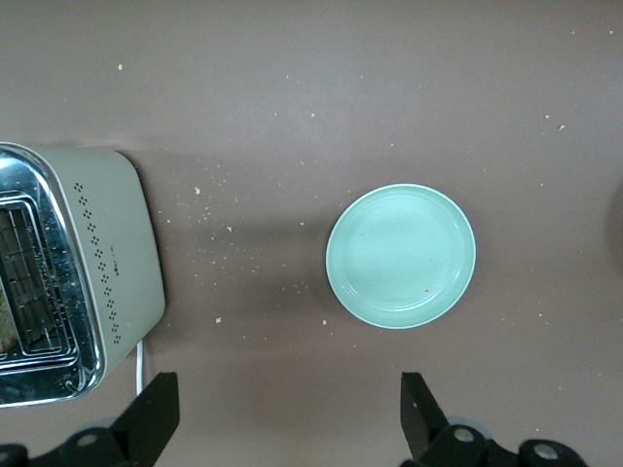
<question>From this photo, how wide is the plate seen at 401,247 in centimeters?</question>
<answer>19.9 cm.</answer>
